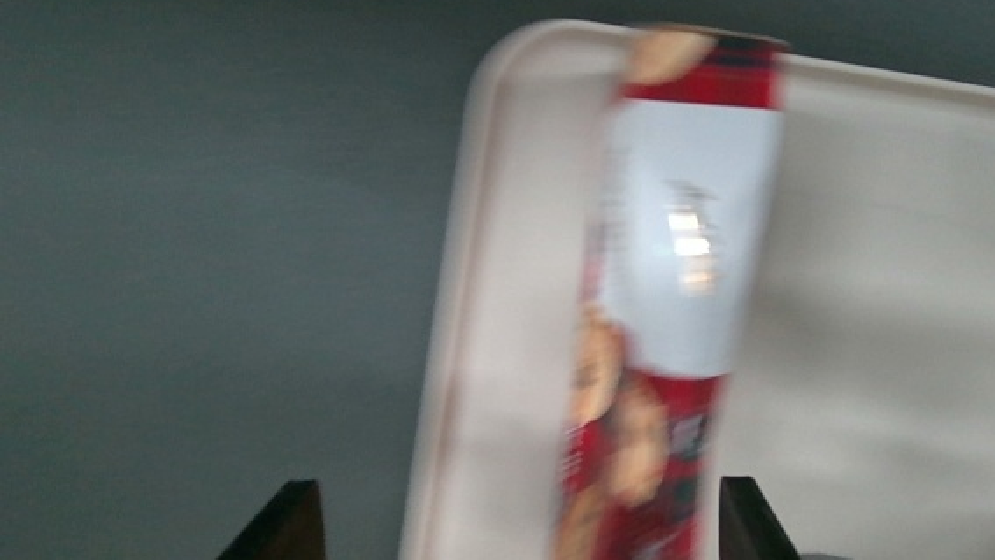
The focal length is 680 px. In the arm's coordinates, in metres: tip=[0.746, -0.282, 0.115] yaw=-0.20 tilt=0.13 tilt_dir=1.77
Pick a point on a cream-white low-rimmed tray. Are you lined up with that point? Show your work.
Cream-white low-rimmed tray: pixel (922, 408)
Where the gripper would land: (548, 380)
Error right in the image ≈ 0.147 m
Error up in the image ≈ -0.011 m
Image right, in the arm's axes = (cos(yaw), sin(yaw)) = (cos(-0.20), sin(-0.20)) = (0.980, -0.199)
Image up, in the arm's axes = (-sin(yaw), cos(yaw)) = (0.199, 0.980)
Move = error right · image right + error up · image up = 0.147 · (0.980, -0.199) + (-0.011) · (0.199, 0.980) = (0.142, -0.040) m
Goal = tip + move = (0.746, -0.282) + (0.142, -0.040) = (0.888, -0.322) m
Distance to move = √(0.142² + (-0.040)²) = 0.148 m
Lined up (within 0.02 m)? 0.148 ≥ 0.02, so no
